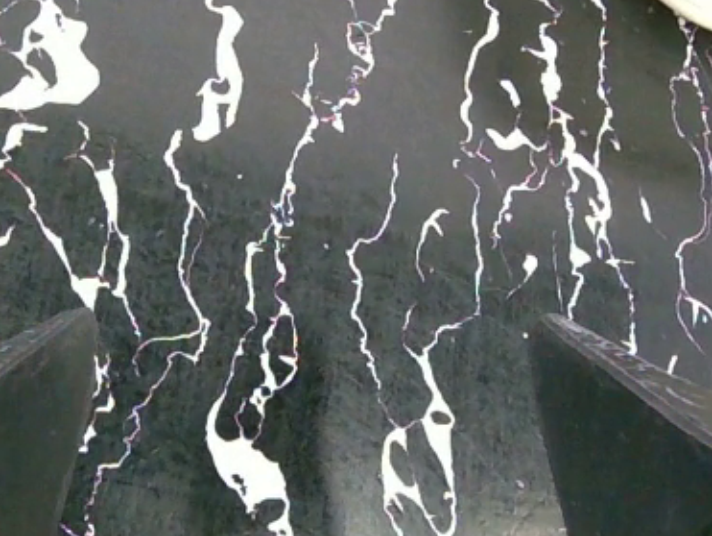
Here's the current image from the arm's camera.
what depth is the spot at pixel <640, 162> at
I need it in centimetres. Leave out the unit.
29.8
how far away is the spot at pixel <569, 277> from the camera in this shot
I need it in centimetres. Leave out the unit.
27.2
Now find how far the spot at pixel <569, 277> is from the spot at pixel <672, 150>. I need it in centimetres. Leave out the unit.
7.9
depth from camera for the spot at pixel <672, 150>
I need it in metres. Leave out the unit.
0.305
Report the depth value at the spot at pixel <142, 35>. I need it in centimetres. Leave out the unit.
24.1
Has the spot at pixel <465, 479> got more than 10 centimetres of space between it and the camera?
yep
